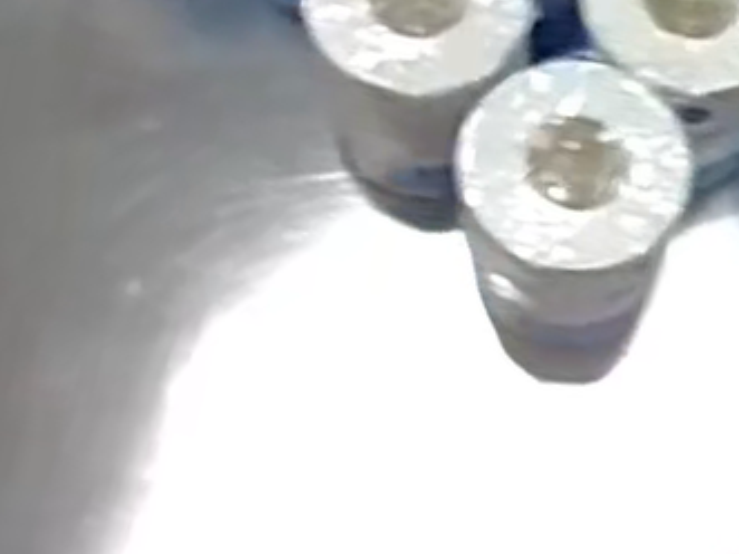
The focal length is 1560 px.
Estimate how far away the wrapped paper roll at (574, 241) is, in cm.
73.1
